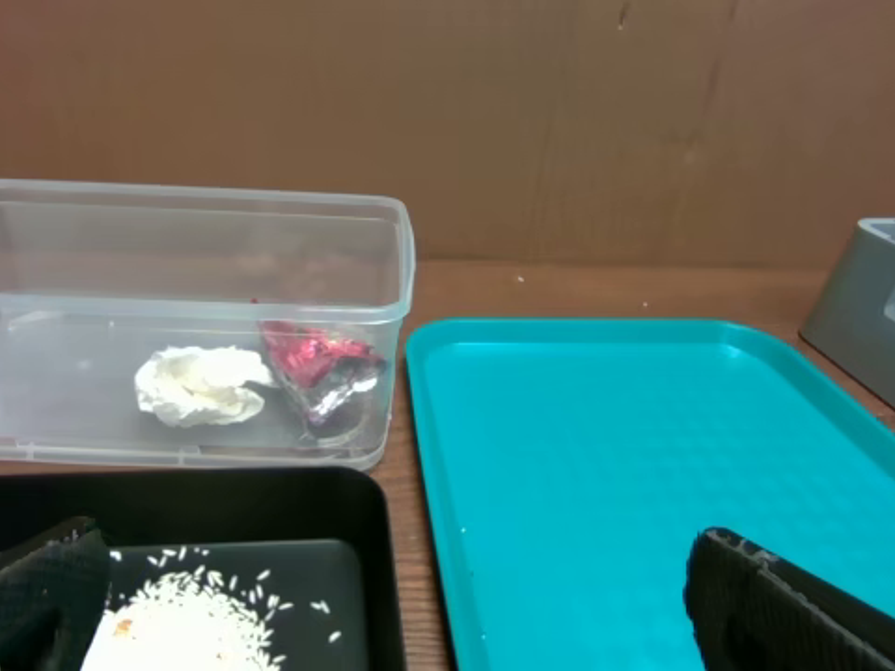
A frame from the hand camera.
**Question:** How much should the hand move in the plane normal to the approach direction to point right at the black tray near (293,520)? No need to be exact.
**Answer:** left: 5 centimetres, down: 14 centimetres

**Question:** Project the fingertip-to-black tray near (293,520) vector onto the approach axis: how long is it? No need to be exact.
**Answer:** about 15 centimetres

